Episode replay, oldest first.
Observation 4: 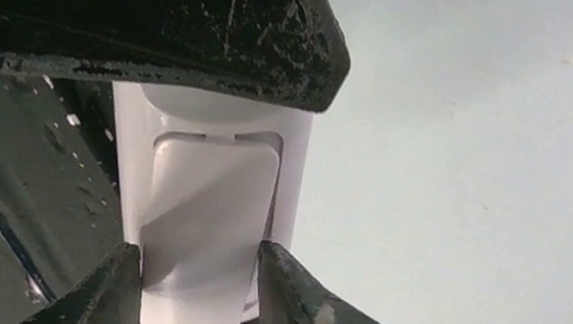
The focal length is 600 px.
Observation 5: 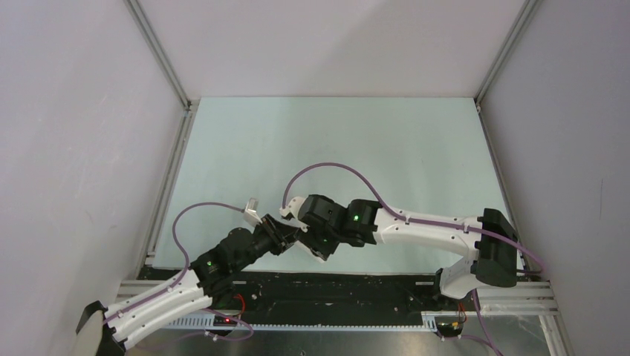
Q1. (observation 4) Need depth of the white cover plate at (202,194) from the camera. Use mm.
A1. 136 millimeters.

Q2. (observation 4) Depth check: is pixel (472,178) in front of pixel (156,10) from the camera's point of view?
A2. No.

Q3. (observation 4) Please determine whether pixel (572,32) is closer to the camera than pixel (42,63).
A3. No.

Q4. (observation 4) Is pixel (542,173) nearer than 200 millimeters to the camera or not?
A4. No.

